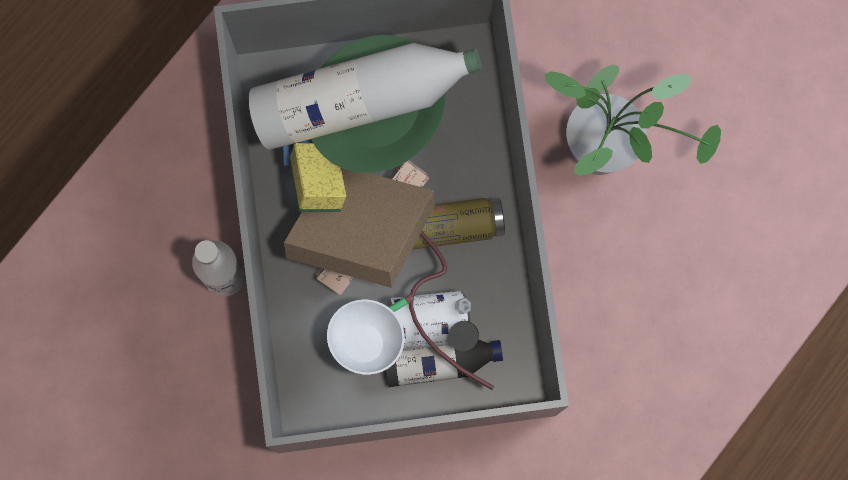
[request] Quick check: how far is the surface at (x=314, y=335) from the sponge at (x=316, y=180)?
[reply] 0.27 metres.
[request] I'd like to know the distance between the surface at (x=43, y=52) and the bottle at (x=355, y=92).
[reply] 1.25 metres.
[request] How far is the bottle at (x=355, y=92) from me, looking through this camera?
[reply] 2.31 metres.
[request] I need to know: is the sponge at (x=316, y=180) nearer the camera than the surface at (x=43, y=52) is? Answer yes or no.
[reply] Yes.
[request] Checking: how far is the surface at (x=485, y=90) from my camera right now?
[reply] 2.58 metres.
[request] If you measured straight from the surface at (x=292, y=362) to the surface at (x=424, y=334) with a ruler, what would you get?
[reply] 0.23 metres.
